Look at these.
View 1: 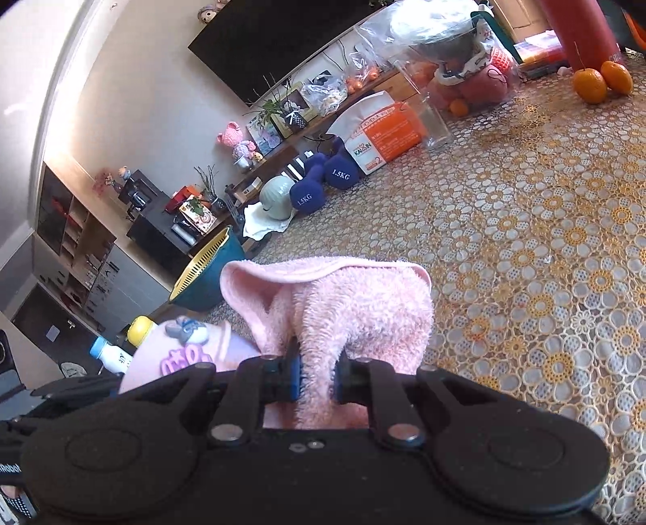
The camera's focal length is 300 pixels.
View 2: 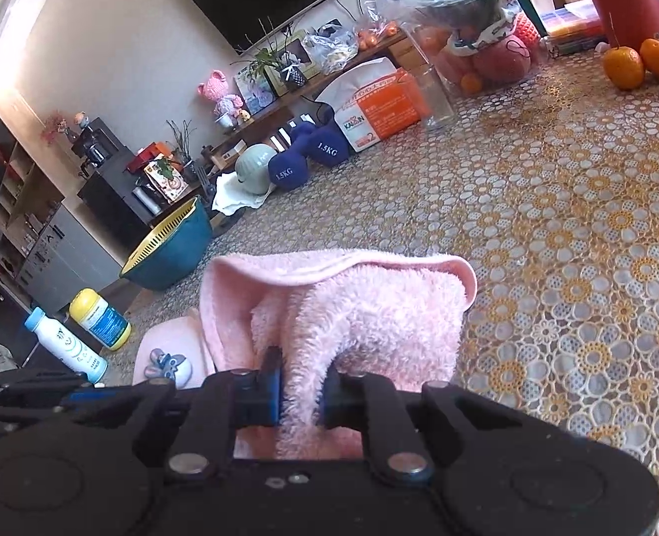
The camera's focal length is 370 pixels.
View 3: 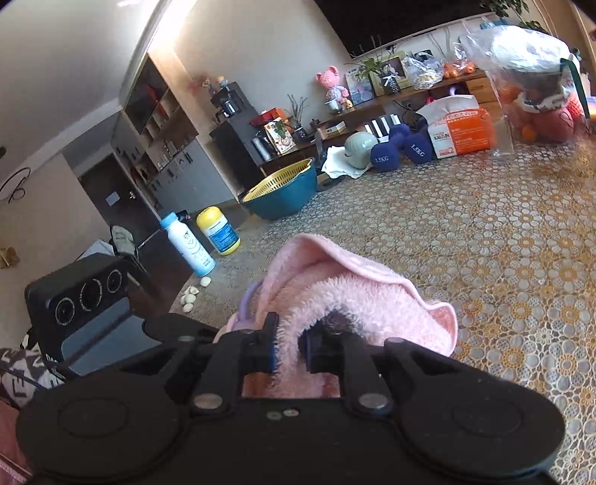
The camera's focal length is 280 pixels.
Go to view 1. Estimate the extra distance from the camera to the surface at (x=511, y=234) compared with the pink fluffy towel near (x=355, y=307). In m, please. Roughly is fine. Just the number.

0.09

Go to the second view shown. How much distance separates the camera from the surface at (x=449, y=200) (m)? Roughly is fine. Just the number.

0.31

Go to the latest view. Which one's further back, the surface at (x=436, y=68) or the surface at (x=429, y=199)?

surface at (x=436, y=68)

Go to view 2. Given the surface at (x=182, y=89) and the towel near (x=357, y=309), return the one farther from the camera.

surface at (x=182, y=89)

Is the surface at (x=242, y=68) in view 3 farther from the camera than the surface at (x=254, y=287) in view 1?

Yes.

